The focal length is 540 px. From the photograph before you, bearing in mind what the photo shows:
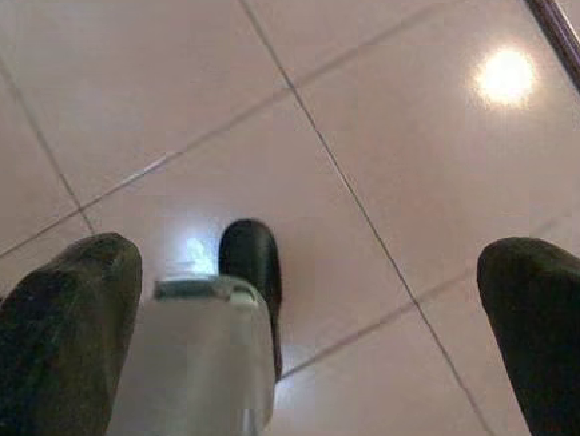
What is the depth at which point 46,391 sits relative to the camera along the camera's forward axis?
0.06 meters

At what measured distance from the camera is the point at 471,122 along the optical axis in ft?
2.05

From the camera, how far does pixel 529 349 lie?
87 millimetres

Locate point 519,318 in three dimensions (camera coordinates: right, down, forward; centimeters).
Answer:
(3.9, 1.7, 9.1)

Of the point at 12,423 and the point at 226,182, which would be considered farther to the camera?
the point at 226,182

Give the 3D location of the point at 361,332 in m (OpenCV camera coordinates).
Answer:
(0.083, 0.135, 0.627)

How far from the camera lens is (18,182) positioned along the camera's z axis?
24.68 inches

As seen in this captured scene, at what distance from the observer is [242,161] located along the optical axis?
0.63 metres

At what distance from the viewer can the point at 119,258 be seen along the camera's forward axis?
0.09m

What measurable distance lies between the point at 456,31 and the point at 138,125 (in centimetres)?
38.6

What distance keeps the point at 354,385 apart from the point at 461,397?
0.12 metres

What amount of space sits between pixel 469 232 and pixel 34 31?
567 millimetres

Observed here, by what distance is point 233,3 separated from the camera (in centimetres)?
63.0

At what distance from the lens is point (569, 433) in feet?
0.25

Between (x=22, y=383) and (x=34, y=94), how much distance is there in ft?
2.15

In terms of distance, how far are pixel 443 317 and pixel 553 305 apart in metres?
0.57

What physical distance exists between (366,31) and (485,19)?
0.14 metres

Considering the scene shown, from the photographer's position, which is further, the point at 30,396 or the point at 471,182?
the point at 471,182

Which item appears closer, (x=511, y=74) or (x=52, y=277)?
(x=52, y=277)

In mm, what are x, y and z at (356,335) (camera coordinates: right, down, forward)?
(77, 138, 627)

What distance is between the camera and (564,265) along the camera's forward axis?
84mm
